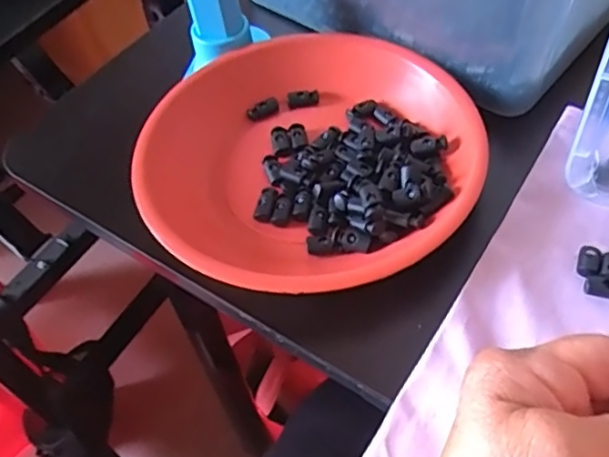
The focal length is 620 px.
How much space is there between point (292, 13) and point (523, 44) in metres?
0.19

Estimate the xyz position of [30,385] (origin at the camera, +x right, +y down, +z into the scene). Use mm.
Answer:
(-293, 168, 677)

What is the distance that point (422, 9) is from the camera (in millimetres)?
367

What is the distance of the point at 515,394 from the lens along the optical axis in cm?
20.2

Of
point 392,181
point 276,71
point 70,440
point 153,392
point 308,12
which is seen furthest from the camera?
point 153,392

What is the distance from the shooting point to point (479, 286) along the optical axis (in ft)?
1.01

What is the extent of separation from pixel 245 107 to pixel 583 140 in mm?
205

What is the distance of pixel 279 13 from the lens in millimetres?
474

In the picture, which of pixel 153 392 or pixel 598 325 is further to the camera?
pixel 153 392

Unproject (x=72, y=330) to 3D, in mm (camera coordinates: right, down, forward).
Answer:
(-451, 198, 1227)

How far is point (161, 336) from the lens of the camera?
124.2cm

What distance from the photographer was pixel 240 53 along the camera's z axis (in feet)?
1.32

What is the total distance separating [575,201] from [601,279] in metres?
0.05

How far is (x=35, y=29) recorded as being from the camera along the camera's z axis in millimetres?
510

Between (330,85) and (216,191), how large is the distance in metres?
0.11

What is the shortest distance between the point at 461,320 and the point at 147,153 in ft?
0.65

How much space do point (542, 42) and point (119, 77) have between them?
0.30 meters

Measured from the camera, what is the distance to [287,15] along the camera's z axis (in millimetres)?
471

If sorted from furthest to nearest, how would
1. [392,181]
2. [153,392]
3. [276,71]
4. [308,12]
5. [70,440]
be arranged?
1. [153,392]
2. [70,440]
3. [308,12]
4. [276,71]
5. [392,181]

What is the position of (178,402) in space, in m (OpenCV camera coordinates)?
(-0.218, 0.303, 1.089)

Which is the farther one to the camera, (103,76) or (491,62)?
(103,76)

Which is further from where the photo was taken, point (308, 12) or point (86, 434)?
point (86, 434)

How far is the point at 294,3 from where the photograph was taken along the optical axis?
1.489ft
